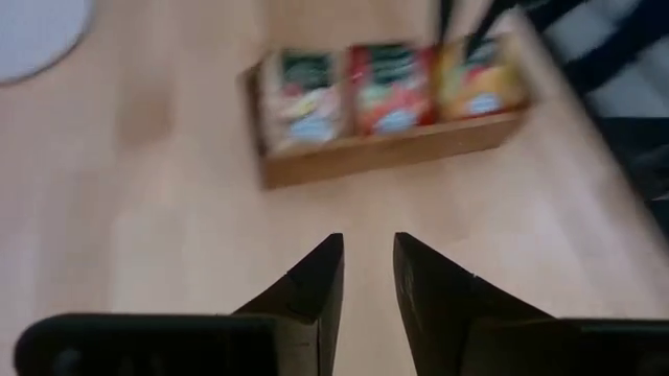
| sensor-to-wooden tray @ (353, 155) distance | 27.4 cm |
